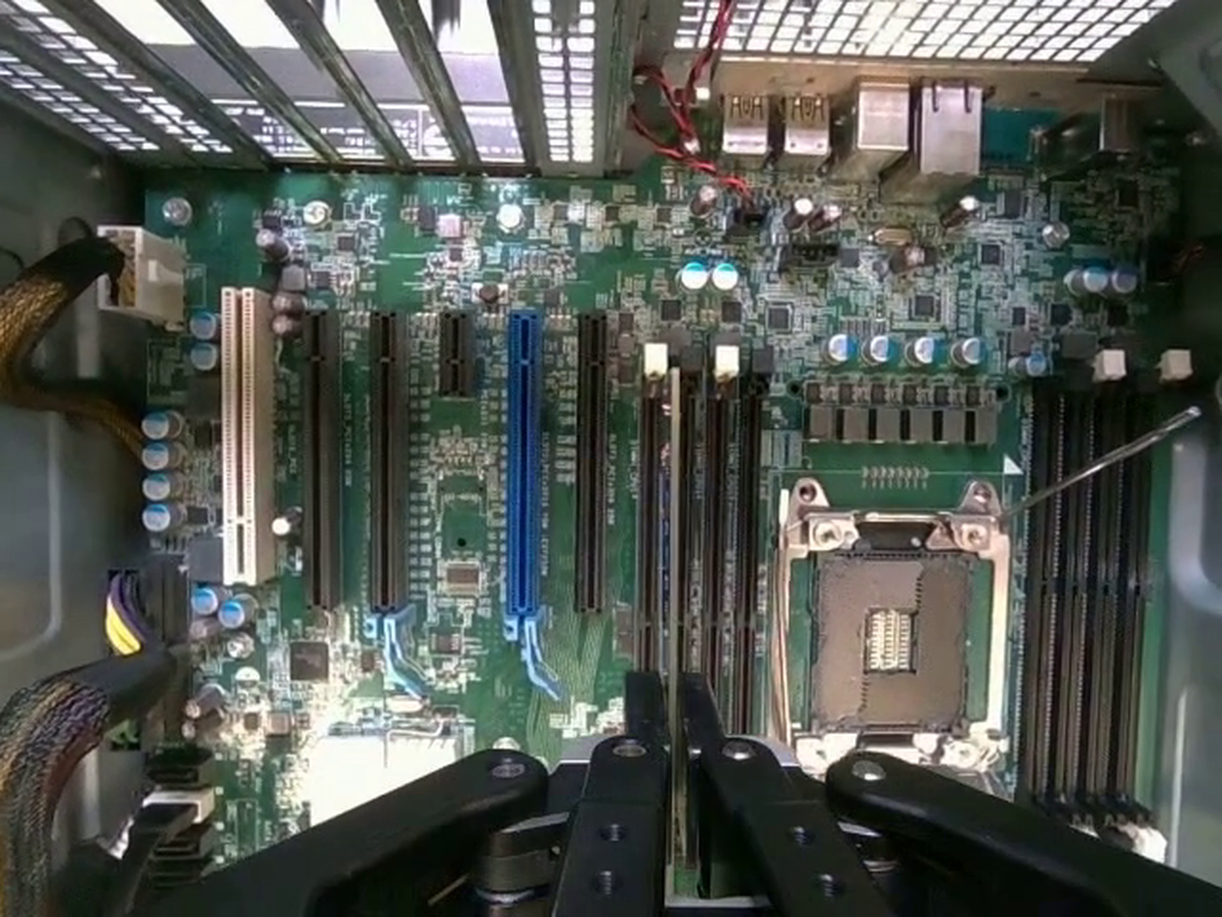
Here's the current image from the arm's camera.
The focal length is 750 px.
**Question:** how wide the empty socket at pixel (894, 631) is, in inches? Digits only.
**Answer:** 1.8

**Question:** Guess how far the motherboard at pixel (459, 495) is from the lens. In inches, please. Digits only.
**Answer:** 9.2

